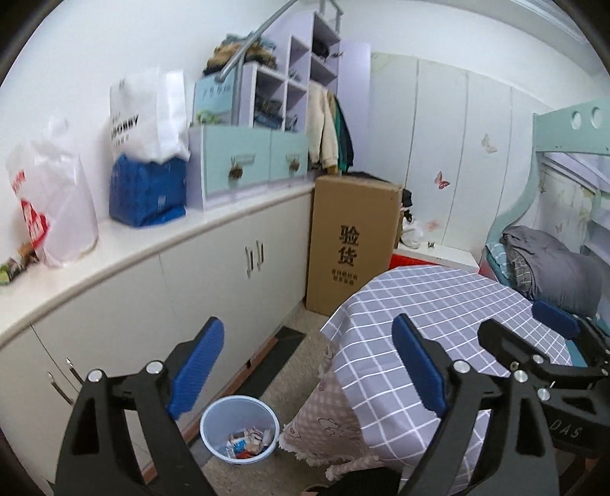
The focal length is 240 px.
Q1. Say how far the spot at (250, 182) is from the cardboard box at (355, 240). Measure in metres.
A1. 0.609 metres

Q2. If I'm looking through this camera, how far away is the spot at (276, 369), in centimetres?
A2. 105.9 centimetres

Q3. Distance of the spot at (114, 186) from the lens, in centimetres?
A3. 55.9 centimetres

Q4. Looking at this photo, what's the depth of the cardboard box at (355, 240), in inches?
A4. 47.6 inches

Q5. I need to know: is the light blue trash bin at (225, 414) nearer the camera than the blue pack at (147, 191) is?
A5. Nope

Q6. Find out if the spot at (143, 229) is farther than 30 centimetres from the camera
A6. Yep

